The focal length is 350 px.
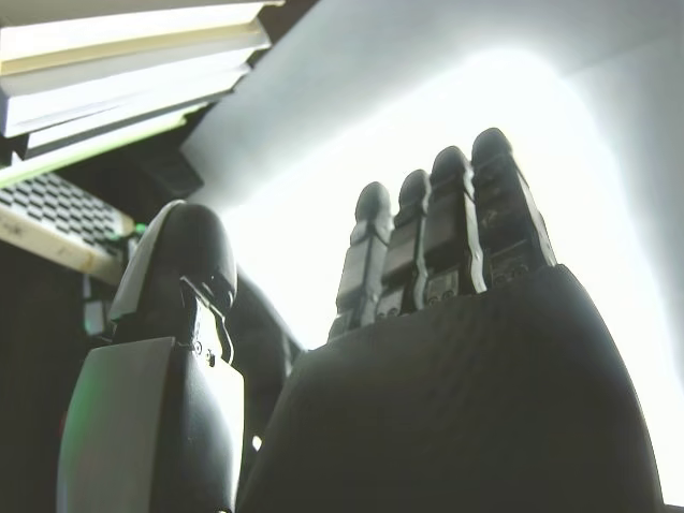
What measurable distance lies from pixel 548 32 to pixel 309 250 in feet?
1.241

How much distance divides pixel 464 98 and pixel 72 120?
31.1 centimetres

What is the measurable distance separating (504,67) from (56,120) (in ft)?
1.097

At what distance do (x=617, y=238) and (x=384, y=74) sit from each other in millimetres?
292

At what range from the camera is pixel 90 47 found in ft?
0.604

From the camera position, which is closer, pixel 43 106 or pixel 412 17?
pixel 43 106

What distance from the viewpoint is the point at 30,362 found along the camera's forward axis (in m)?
0.609

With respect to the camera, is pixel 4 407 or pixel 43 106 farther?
pixel 4 407

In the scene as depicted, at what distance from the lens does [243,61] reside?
29.0 centimetres

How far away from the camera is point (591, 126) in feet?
1.005

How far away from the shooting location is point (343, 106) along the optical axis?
400mm

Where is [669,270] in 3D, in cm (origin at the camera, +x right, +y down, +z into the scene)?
(34.2, 1.5, 34.2)

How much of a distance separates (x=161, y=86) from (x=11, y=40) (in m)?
0.105

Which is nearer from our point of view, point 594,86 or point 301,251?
point 594,86

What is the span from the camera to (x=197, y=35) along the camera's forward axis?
0.764 ft

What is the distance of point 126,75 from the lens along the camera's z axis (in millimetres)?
204

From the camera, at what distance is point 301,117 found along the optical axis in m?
0.429

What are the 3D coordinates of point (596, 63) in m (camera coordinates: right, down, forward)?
(0.211, -0.161, 0.283)

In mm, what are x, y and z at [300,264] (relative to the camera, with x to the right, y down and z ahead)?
(-66, 13, 563)

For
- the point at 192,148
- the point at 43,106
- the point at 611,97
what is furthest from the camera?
the point at 192,148

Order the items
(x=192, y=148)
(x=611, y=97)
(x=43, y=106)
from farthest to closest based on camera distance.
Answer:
(x=192, y=148)
(x=611, y=97)
(x=43, y=106)

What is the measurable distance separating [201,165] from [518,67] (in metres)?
0.425

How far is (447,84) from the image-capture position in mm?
343
